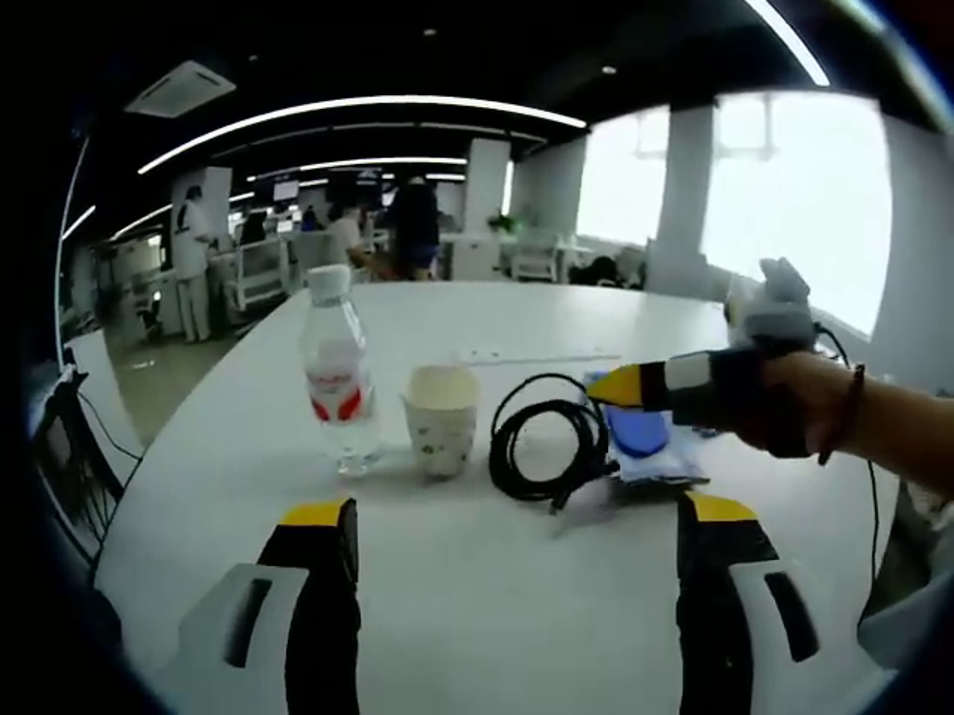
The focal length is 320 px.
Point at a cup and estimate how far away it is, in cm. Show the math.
Pixel: (441, 395)
Opposite edges: (441, 367), (441, 475)
Span in pixels = 475 - 367 = 108 px
Real span ≈ 9.5 cm
Distance from the camera = focal length * real span / span in pixels = 320 * 9.5 / 108 = 28.1 cm
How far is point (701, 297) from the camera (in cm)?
148.1
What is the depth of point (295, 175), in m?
2.225
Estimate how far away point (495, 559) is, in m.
0.195
